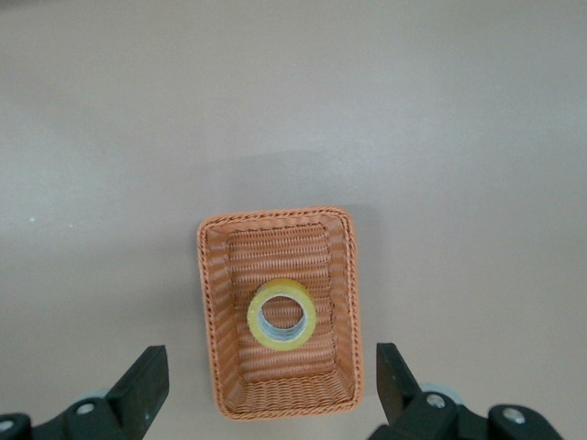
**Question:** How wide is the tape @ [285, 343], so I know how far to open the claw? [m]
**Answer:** Around 0.110 m

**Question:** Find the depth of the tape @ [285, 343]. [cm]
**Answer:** Around 57.5 cm

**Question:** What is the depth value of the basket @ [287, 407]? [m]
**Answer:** Around 0.581 m

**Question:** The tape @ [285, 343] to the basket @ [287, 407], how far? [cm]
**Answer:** Around 10.9 cm

